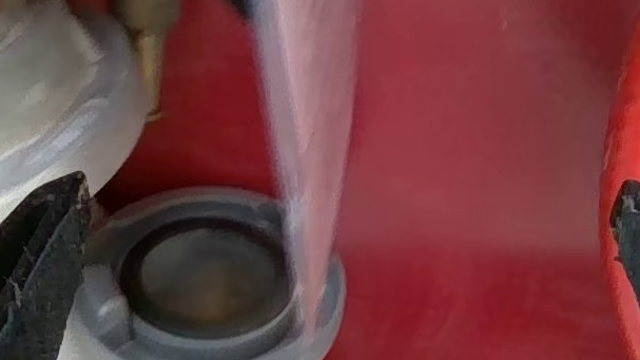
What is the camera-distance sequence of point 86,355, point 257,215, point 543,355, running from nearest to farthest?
point 86,355 → point 257,215 → point 543,355

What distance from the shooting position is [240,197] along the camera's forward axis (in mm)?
306

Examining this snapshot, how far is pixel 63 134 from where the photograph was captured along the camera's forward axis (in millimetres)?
177

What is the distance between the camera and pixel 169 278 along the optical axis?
26.5 cm

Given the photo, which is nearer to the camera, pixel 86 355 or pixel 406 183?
pixel 86 355

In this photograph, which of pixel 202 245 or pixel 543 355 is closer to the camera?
pixel 202 245

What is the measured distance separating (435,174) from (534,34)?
0.07 m

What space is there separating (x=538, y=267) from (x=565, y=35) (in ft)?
0.42

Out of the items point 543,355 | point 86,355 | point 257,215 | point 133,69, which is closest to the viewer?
point 133,69

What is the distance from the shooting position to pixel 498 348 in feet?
1.25

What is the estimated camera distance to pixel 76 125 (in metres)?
0.18

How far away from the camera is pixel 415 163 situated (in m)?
0.29

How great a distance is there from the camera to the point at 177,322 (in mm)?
248

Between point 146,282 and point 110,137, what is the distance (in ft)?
0.30

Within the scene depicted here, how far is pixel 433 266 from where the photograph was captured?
1.111 ft

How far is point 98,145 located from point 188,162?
4.82 inches

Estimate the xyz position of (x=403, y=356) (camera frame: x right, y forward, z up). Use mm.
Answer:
(48, 395, -103)

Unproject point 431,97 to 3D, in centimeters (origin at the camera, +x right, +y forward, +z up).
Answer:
(4.3, 27.0, 3.2)

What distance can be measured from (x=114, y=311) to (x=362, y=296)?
0.15 metres

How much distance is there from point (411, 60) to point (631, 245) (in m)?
0.15

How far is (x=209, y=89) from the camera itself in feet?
0.91

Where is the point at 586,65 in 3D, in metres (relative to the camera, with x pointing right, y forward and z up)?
(0.097, 0.255, 0.041)

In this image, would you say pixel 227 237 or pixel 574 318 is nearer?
pixel 227 237
